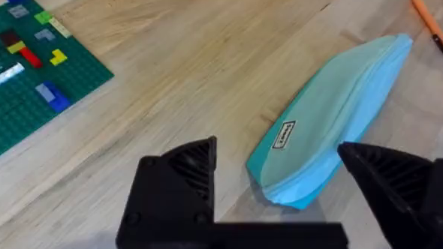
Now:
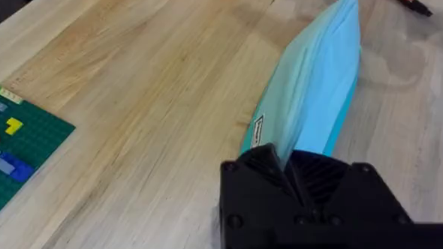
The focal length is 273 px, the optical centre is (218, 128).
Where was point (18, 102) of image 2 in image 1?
[66, 35]
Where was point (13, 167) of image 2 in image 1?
[54, 97]
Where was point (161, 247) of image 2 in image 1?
hidden
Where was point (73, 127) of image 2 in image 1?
[112, 75]
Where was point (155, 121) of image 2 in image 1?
[188, 91]
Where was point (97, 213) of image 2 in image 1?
[119, 159]
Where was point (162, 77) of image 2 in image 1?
[203, 52]
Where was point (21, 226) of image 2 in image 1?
[50, 151]
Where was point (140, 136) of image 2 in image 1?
[171, 102]
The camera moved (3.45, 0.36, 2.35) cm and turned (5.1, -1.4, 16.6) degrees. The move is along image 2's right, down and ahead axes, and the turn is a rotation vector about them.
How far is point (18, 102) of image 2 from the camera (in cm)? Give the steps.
Match in image 1: (66, 35)
Lens distortion: small
With the camera's turn undone = (66, 35) rotated by (-5.1, 1.4, -16.6) degrees = (61, 106)
Disparity in x = 61 - 18 = 43 px
Pixels from centre = 61 - 218 = -157 px
Depth = (focal length × move right - pixels from centre × move ahead) / disparity = (273 × 3.45 - (-157) × 2.35) / 43 = (941.85 - (-368.95)) / 43 = 1310.8 / 43 = 30.5 cm
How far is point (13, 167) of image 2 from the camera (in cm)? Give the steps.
Match in image 1: (54, 97)
Lens distortion: small
With the camera's turn undone = (54, 97) rotated by (-5.1, 1.4, -16.6) degrees = (64, 168)
Disparity in x = 64 - 13 = 51 px
Pixels from centre = 64 - 218 = -154 px
Depth = (focal length × move right - pixels from centre × move ahead) / disparity = (273 × 3.45 - (-154) × 2.35) / 51 = (941.85 - (-361.9)) / 51 = 1303.75 / 51 = 25.6 cm
